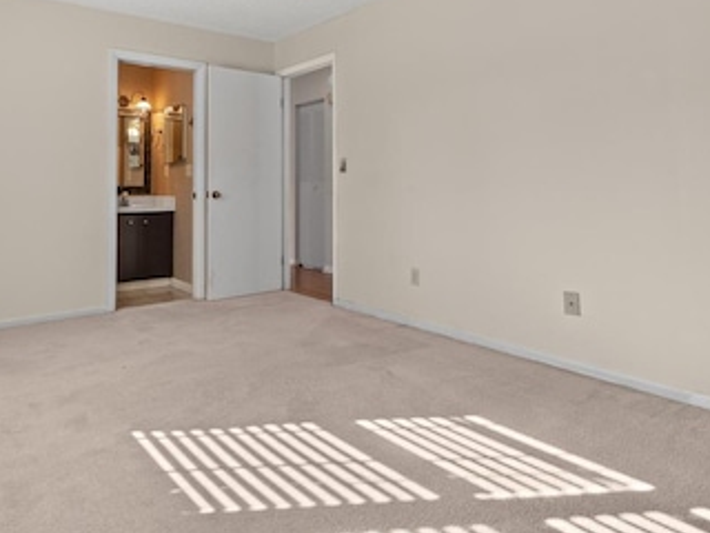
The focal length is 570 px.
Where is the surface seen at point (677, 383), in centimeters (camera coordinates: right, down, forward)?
(150, 53, 284)

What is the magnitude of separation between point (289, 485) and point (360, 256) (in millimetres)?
2798

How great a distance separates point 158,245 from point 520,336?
3905 mm

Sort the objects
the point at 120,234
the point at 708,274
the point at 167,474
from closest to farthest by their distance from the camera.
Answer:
the point at 167,474 < the point at 708,274 < the point at 120,234

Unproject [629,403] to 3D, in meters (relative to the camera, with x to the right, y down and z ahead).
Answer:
(1.25, 0.61, 2.77)

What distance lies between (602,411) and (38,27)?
4.38 metres

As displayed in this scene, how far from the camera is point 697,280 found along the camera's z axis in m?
2.74

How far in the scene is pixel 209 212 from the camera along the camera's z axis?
494 centimetres

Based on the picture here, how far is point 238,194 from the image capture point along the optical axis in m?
5.11

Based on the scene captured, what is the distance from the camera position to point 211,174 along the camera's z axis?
4926mm

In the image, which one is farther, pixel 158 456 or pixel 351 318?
pixel 351 318

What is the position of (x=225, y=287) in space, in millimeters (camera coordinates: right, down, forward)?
(-1206, 172, 5104)

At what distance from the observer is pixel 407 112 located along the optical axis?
4080mm

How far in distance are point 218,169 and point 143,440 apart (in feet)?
10.5

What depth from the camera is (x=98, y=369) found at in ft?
9.91

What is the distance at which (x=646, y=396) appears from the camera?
288 centimetres

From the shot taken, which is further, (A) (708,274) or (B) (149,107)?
(B) (149,107)

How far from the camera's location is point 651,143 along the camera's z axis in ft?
9.31

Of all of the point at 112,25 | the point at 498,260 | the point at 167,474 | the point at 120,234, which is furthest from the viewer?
the point at 120,234

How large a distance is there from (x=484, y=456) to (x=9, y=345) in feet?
9.73

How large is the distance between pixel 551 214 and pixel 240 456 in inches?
85.0

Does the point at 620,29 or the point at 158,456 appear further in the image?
the point at 620,29

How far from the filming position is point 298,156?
7.33 m
